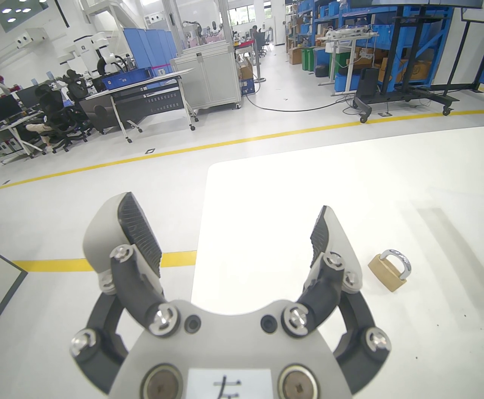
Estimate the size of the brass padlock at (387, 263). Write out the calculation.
Real size ≈ 4.6 cm
Endpoints: (378, 254), (405, 281)
Apparent size = sqrt((405 - 378)^2 + (281 - 254)^2) = 38 px
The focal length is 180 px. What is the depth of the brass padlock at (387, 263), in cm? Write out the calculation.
Distance = focal length * real size / apparent size = 180 * 4.6 / 38 = 21.8 cm
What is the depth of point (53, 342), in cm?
94.2
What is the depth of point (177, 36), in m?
2.579
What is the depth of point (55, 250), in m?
1.482
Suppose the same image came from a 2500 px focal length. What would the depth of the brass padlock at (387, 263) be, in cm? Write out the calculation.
Distance = focal length * real size / apparent size = 2500 * 4.6 / 38 = 302.6 cm
